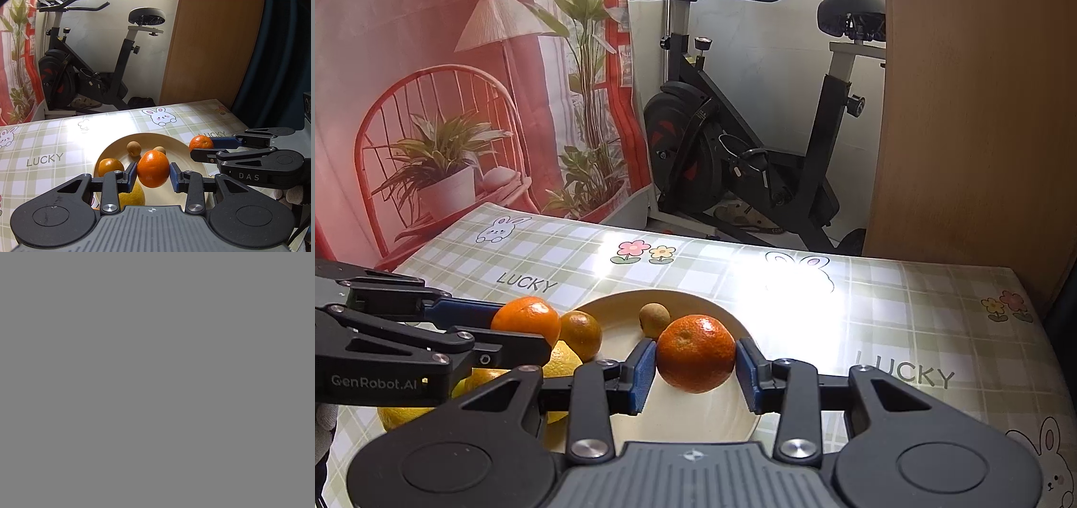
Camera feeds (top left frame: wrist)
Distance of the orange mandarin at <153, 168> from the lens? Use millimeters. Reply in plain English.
Maybe 133 millimeters.
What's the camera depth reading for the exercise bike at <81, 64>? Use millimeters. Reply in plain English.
It's about 790 millimeters away.
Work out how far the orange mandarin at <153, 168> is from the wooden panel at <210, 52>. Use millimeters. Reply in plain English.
Around 468 millimeters.
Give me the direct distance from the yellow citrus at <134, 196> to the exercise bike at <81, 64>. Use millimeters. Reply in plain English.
Roughly 920 millimeters.
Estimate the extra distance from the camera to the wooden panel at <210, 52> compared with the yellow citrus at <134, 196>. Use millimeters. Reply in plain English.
I'd say 260 millimeters.
